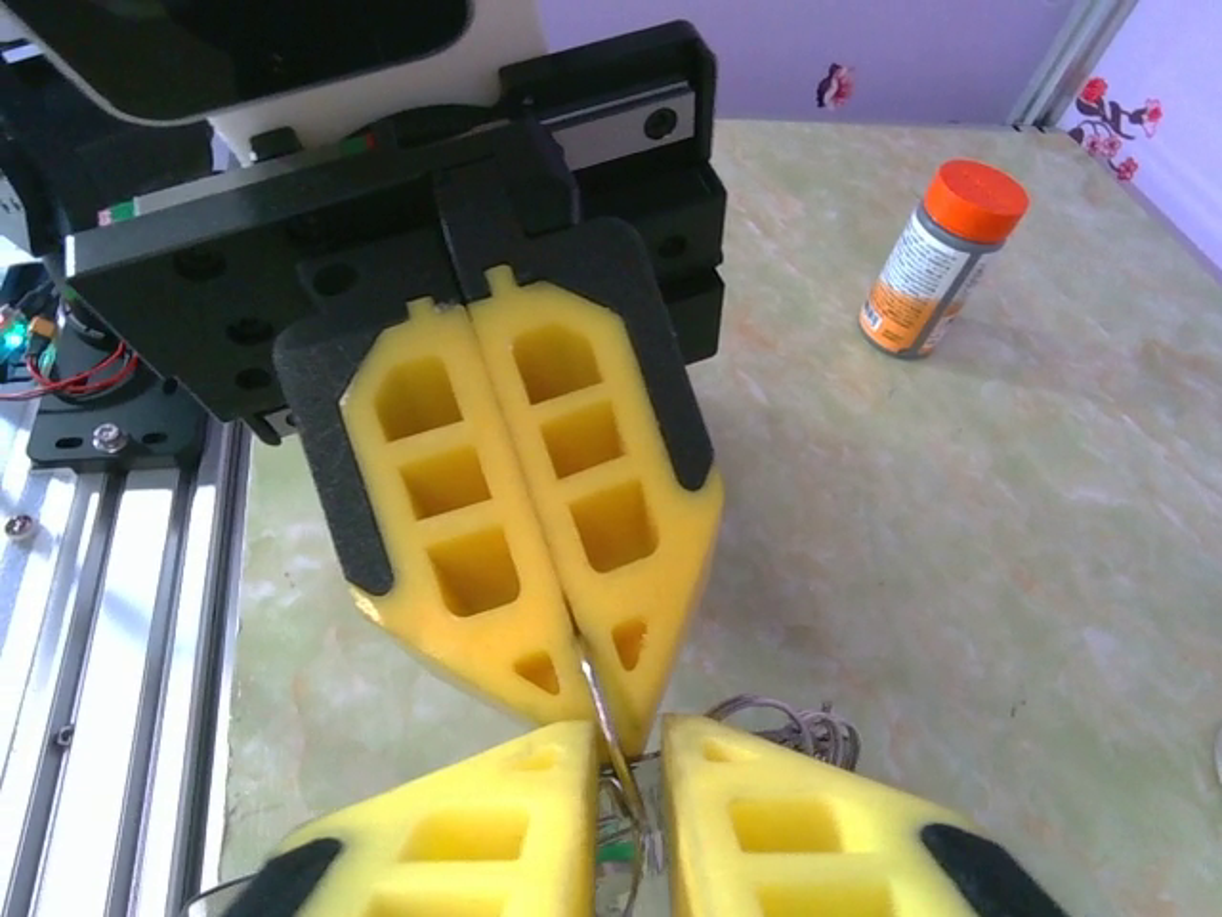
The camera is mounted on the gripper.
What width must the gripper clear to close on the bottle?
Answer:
4.8 centimetres.
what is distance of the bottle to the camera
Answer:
38.6 centimetres.
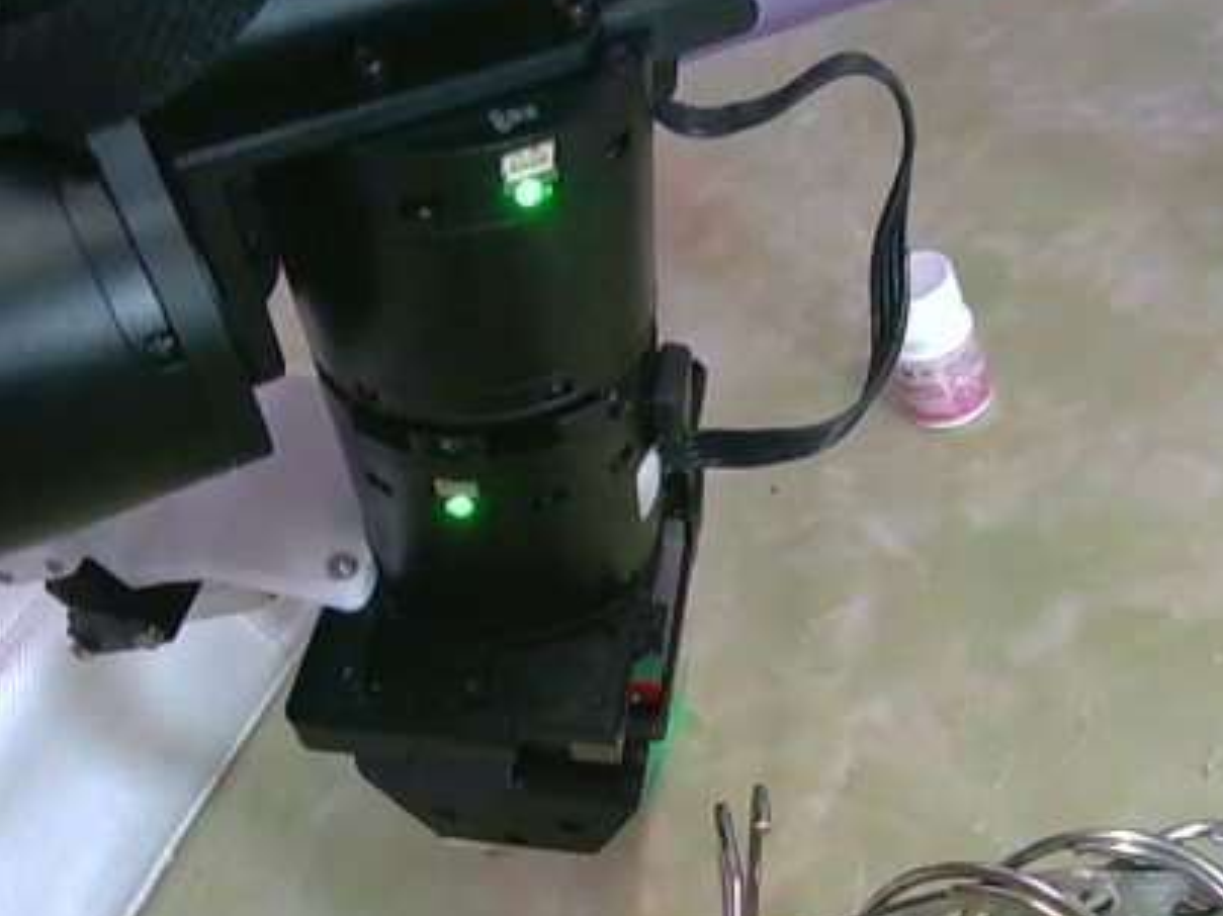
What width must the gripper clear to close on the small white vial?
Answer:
2.3 centimetres.
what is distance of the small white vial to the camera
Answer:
36.2 centimetres.
